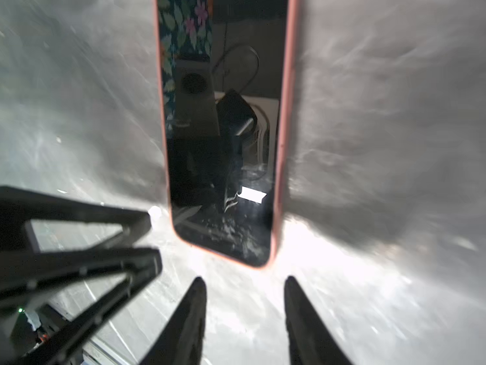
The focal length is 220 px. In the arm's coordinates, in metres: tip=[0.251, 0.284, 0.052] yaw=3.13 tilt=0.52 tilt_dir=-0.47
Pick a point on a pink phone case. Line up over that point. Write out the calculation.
Pink phone case: at (283, 99)
Where the gripper would land: (265, 247)
Gap right in the picture ≈ 0.006 m
Gap up in the picture ≈ 0.074 m
Picture right, in the arm's axes = (cos(yaw), sin(yaw)) = (cos(3.13), sin(3.13)) = (-1.000, 0.012)
Picture up, in the arm's axes = (-sin(yaw), cos(yaw)) = (-0.012, -1.000)
Move = gap right × picture right + gap up × picture up = 0.006 × (-1.000, 0.012) + 0.074 × (-0.012, -1.000) = (-0.007, -0.074) m
Target = tip + move = (0.251, 0.284) + (-0.007, -0.074) = (0.244, 0.210) m
Distance to move = √((-0.007)² + (-0.074)²) = 0.074 m
Lined up already (within 0.02 m)? 0.074 ≥ 0.02, so no
